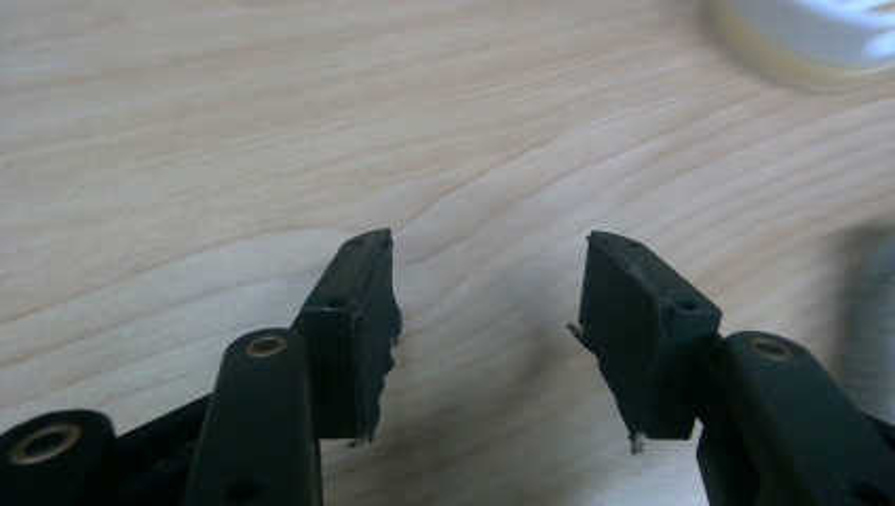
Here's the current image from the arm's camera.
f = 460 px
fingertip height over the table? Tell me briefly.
To bring its tips level with the table, the hand must descend 0.042 m.

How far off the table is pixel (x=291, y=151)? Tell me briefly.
Pixel (x=291, y=151) is 0.000 m above the table.

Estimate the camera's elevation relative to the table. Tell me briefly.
The camera is 0.148 m above the table.

